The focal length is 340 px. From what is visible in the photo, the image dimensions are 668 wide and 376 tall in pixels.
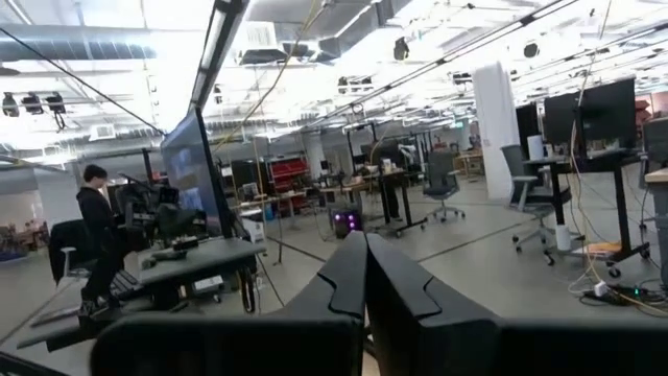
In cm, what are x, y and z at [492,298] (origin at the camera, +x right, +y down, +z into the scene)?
(132.7, 91.4, 281.9)

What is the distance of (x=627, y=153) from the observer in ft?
9.306

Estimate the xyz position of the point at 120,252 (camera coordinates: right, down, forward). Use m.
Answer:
(-0.480, 0.143, 0.760)

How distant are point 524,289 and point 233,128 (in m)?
4.465

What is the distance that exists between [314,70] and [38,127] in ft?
12.784

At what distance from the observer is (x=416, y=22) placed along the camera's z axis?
4.530 meters

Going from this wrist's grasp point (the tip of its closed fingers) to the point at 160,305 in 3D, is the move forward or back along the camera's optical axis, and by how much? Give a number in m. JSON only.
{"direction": "forward", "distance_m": 1.050}

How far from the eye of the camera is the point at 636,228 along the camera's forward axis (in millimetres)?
3164

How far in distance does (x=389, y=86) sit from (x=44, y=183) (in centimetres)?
530.2

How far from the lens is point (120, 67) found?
4.220 metres

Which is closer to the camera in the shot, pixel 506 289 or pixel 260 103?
pixel 506 289

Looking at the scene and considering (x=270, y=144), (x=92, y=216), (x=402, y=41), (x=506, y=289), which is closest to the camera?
(x=506, y=289)

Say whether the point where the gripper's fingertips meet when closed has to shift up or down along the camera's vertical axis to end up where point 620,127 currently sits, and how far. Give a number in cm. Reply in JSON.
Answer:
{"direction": "up", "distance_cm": 50.0}

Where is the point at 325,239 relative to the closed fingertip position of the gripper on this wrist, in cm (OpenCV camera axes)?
(-14.5, 81.0, 542.9)

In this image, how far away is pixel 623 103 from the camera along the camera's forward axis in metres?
2.627

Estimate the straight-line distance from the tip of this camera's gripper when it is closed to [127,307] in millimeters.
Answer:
1286

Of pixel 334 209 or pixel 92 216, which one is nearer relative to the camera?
pixel 92 216

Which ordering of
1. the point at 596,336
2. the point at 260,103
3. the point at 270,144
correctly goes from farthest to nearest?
the point at 270,144
the point at 260,103
the point at 596,336

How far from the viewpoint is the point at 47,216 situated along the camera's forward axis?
4512 mm

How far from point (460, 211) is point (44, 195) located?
248.85 inches

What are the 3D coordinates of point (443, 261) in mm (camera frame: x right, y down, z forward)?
(1254, 832, 3871)

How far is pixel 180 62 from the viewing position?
12.387 feet

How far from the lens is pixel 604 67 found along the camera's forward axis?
14.052 feet

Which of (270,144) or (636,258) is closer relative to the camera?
(636,258)

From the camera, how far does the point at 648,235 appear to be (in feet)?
10.311

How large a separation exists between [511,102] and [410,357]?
585.4 cm

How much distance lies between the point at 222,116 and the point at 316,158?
1679 millimetres
